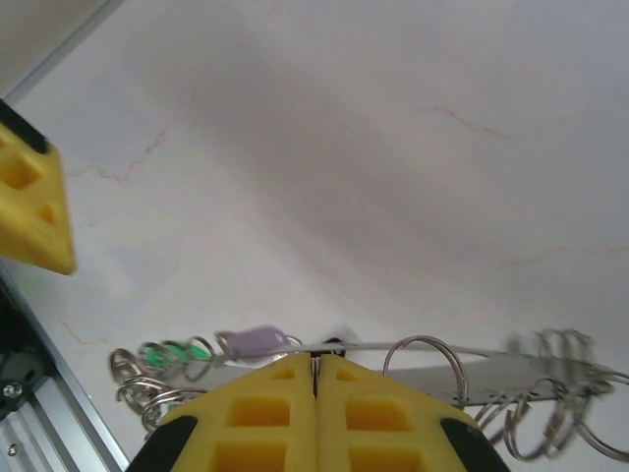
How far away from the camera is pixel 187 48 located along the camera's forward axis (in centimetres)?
43.7

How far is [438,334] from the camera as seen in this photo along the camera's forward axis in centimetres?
29.9

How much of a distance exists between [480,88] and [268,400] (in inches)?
14.29

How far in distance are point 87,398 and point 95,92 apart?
334mm

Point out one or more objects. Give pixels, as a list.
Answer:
- pale tag [251,341]
- keyring [460,378]
- green tag [167,351]

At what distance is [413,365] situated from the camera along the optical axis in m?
0.296

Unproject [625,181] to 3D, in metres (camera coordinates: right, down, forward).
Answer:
(0.248, -0.043, 0.303)

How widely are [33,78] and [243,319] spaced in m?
0.421

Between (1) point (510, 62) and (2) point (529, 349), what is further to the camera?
(1) point (510, 62)

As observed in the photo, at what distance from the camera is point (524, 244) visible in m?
0.305

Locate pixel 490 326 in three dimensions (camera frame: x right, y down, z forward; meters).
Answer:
(0.136, 0.069, 0.293)

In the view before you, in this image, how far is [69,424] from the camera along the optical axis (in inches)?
13.31

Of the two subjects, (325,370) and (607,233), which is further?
(607,233)

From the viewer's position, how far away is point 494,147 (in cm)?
33.3

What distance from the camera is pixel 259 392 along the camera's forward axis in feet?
0.238

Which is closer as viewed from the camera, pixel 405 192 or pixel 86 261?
pixel 405 192

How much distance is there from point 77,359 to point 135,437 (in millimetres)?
93

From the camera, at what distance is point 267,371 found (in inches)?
3.19
